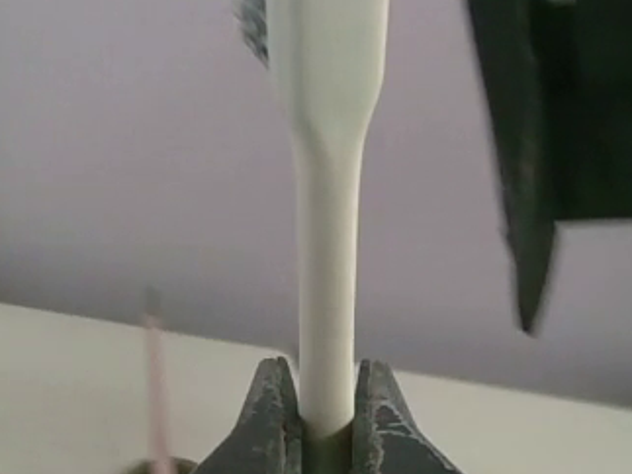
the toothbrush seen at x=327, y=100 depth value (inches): 3.2
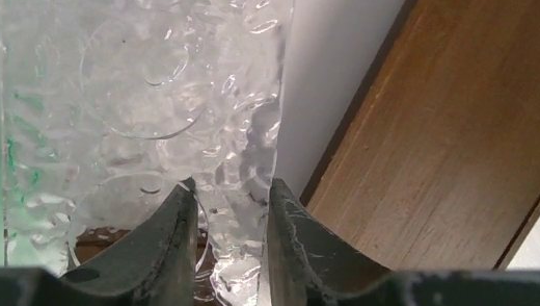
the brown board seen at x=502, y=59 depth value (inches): 7.1
